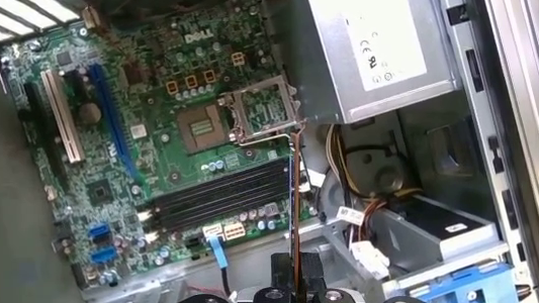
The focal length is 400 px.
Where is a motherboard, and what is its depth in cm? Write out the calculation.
Pixel: (157, 121)
Opposite edges: (38, 170), (292, 95)
Apparent span = sqrt((292 - 38)^2 + (170 - 95)^2) = 265 px
True span ≈ 24.8 cm
Depth = focal length * true span / apparent span = 400 * 24.8 / 265 = 37.4 cm
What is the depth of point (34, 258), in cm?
33.0
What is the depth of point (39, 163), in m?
0.373
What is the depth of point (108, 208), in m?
0.381
